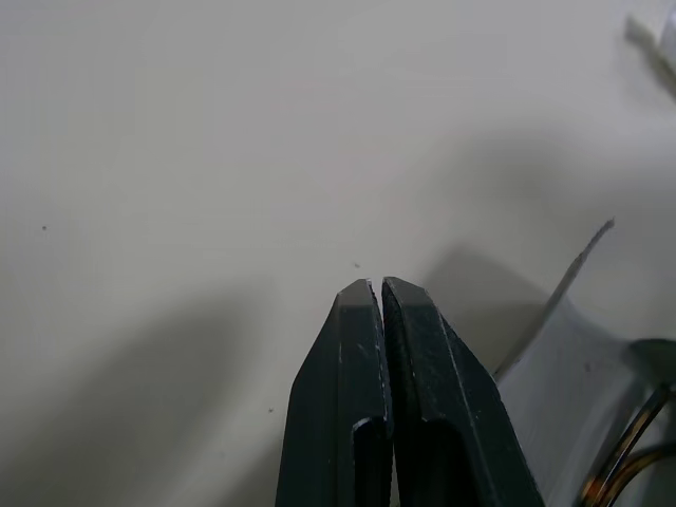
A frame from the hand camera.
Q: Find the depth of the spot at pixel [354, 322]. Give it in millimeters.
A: about 76 millimeters
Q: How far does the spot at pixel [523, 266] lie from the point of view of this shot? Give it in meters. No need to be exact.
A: about 0.17 meters
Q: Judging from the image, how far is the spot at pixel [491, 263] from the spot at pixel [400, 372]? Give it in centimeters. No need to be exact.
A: about 11 centimeters
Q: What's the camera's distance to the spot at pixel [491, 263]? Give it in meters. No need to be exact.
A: about 0.17 meters
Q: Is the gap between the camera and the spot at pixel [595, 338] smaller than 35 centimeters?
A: yes
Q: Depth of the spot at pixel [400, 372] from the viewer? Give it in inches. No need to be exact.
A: about 3 inches
